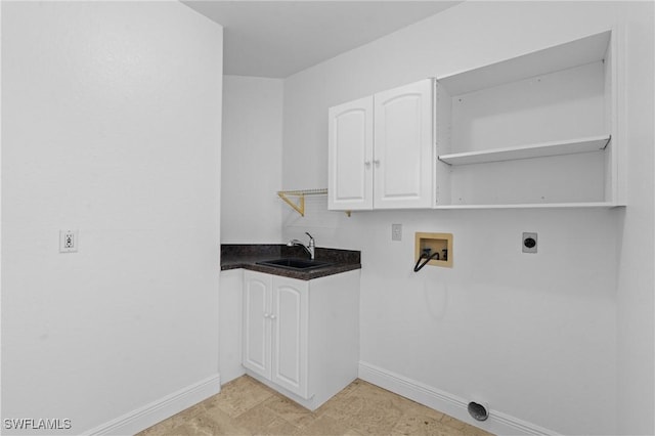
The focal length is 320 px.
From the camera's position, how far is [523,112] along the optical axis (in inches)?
68.5

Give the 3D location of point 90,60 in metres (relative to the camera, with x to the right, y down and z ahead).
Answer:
(-1.21, -0.80, 1.62)

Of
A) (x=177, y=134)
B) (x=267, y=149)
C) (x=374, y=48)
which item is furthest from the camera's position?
(x=267, y=149)

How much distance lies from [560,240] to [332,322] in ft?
4.69

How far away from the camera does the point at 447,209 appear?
1.90 meters

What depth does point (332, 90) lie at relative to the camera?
8.64 ft

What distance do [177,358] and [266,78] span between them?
2471mm

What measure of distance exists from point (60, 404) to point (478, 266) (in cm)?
231

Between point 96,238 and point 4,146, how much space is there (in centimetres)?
54

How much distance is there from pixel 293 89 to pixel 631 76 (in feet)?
7.81

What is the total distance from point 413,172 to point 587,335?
3.89 feet

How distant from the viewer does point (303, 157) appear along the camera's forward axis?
2869mm

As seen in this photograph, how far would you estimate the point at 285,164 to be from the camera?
9.93ft

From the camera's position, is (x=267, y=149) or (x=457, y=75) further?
(x=267, y=149)

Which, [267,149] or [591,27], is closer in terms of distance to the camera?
[591,27]

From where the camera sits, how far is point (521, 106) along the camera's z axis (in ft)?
5.73

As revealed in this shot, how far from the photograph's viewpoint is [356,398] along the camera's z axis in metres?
2.17

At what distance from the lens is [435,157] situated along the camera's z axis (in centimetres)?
179

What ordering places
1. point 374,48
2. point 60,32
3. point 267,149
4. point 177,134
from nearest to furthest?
point 60,32 → point 177,134 → point 374,48 → point 267,149

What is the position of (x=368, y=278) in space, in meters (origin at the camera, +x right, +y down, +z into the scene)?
(0.31, 0.46, 2.40)

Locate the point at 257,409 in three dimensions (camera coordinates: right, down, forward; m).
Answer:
(-0.45, 1.23, 2.02)

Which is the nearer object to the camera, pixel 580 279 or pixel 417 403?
pixel 580 279

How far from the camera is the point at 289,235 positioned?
2988 millimetres
